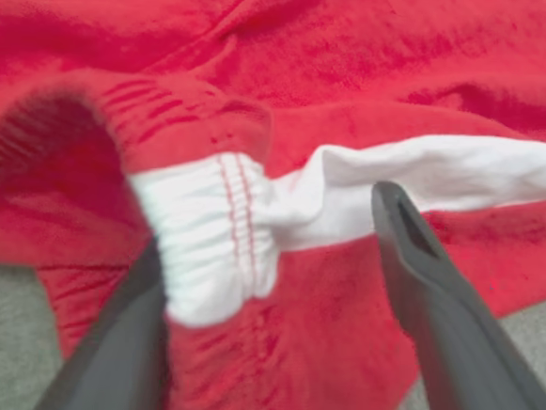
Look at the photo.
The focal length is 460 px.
Depth estimate for the surface at column 417, row 272, please. [centimeters] Answer in a sentence.
Seen from the camera, the surface at column 417, row 272 lies at a depth of 7.7 cm.
Estimate the camera's range to the garment near column 272, row 26. [centimeters] Answer in a sentence.
Seen from the camera, the garment near column 272, row 26 lies at a depth of 14.5 cm.
between the surface at column 329, row 96 and the surface at column 195, row 403 which is further from camera
Answer in a sentence.
When the surface at column 329, row 96 and the surface at column 195, row 403 are compared by camera distance, the farther is the surface at column 329, row 96.
What's the depth of the surface at column 245, row 73 in this frame, in centimeters? Answer in a sentence.
The surface at column 245, row 73 has a depth from the camera of 14.2 cm.
what depth is the surface at column 209, row 294 at
[centimeters] Answer in a sentence.
Seen from the camera, the surface at column 209, row 294 lies at a depth of 7.5 cm.
In terms of depth, which comes first from the camera: the surface at column 21, row 10 or the surface at column 437, row 43? Answer in a sentence.
Comparing the surface at column 21, row 10 and the surface at column 437, row 43, the smaller distance from the camera belongs to the surface at column 21, row 10.
